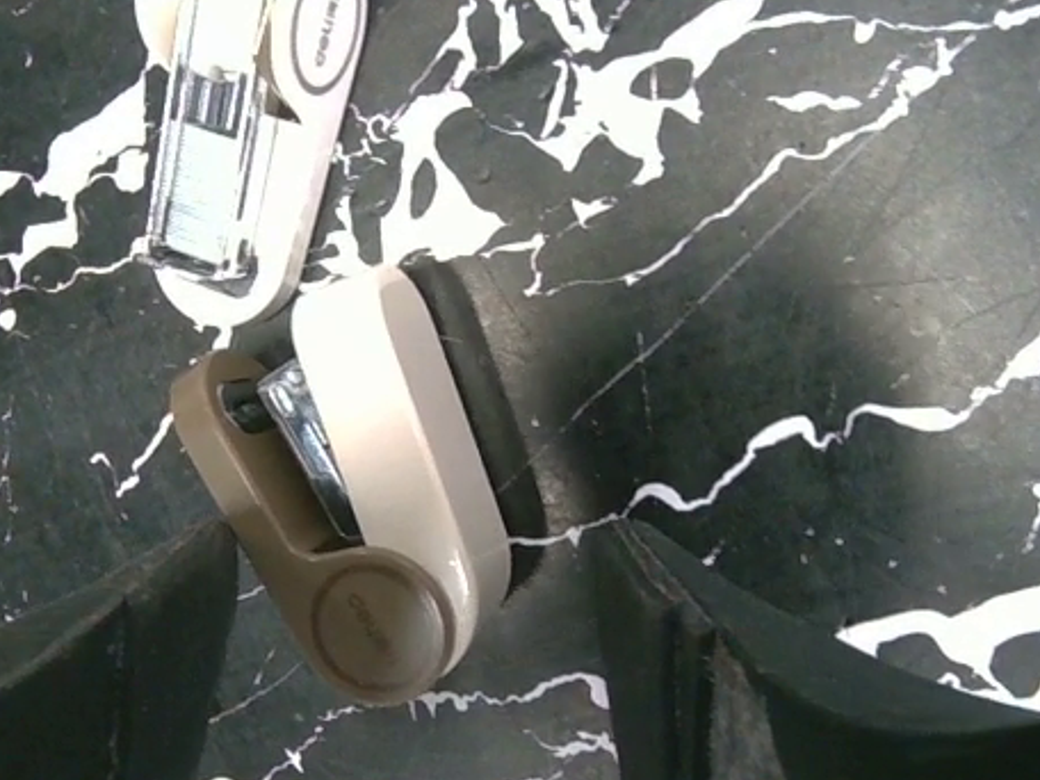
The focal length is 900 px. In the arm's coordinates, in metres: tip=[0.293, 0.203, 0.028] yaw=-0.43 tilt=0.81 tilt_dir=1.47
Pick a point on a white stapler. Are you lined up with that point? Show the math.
White stapler: at (338, 461)
Going straight down, the gripper lands at: (416, 535)
Offset right in the picture: about -0.009 m
Offset up in the picture: about 0.013 m
Picture right, in the arm's axes = (cos(yaw), sin(yaw)) = (cos(-0.43), sin(-0.43)) = (0.909, -0.417)
Picture up, in the arm's axes = (-sin(yaw), cos(yaw)) = (0.417, 0.909)
Move = offset right * picture right + offset up * picture up = -0.009 * (0.909, -0.417) + 0.013 * (0.417, 0.909) = (-0.003, 0.016) m
Goal = tip + move = (0.293, 0.203) + (-0.003, 0.016) = (0.290, 0.219) m
Distance to move = sqrt((-0.003)^2 + 0.016^2) = 0.016 m
Lined up (within 0.02 m)? 0.016 < 0.02, so yes
